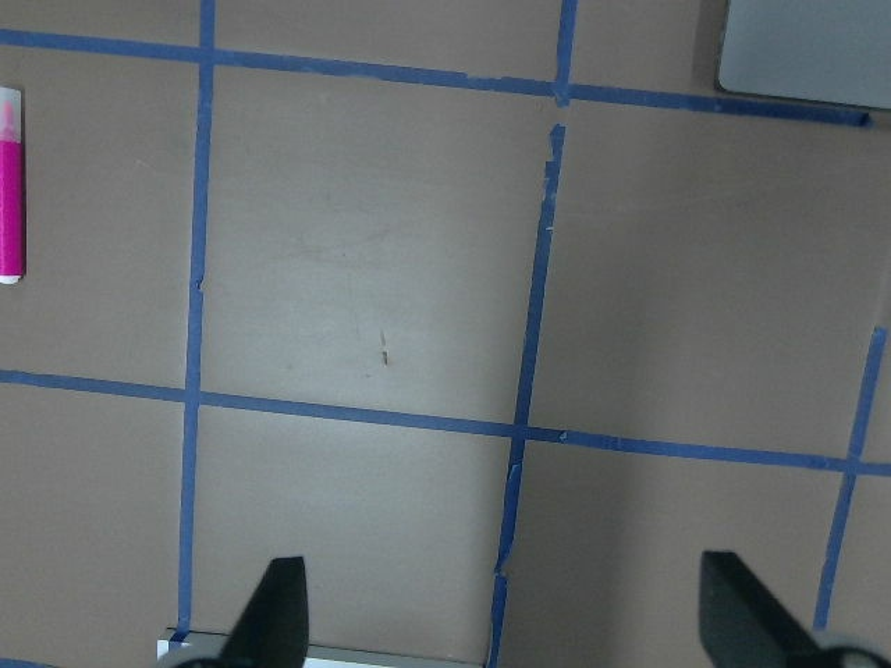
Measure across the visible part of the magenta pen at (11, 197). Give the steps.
Real size: about 13.3 cm
Endpoints: (11, 89), (11, 283)
Size in the image = 283 - 89 = 194 px
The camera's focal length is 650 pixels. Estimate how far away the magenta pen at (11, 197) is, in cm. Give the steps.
Distance from the camera = focal length * real size / size in the image = 650 * 13.3 / 194 = 44.6 cm
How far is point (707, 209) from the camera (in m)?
0.441
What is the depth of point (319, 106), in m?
0.439
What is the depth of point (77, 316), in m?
0.468
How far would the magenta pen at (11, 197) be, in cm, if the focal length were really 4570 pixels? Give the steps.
Distance from the camera = focal length * real size / size in the image = 4570 * 13.3 / 194 = 313.3 cm
